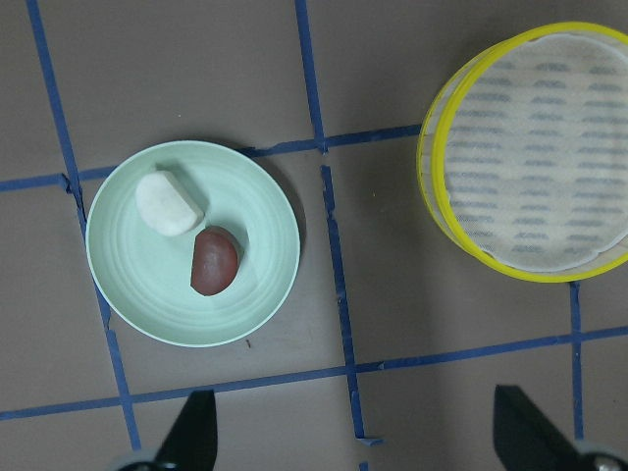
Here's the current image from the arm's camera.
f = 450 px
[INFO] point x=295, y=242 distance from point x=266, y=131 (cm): 11
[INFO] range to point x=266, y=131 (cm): 44
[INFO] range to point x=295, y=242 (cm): 43
